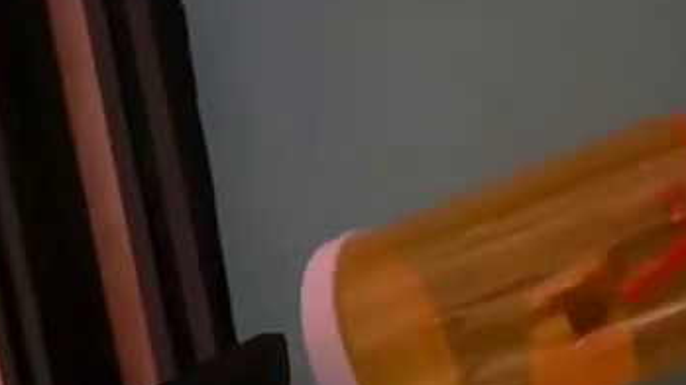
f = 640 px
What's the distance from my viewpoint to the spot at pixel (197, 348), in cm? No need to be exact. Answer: 15
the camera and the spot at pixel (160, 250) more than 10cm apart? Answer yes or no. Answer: yes
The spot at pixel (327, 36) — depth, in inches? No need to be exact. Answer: 6
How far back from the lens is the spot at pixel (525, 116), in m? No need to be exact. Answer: 0.12
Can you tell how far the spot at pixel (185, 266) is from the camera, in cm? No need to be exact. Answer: 15
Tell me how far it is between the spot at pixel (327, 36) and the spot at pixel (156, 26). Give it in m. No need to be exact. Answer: 0.04
